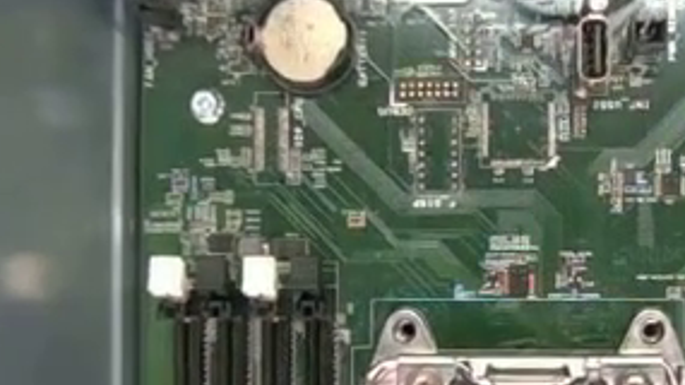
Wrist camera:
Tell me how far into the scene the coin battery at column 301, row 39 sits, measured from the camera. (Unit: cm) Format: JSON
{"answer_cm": 21.5}

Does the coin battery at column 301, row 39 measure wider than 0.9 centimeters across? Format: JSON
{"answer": true}

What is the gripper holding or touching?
No gripper can be seen in the photo, so it isn't seen holding or touching anything.

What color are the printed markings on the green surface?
White

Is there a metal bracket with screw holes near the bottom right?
Yes, there is.

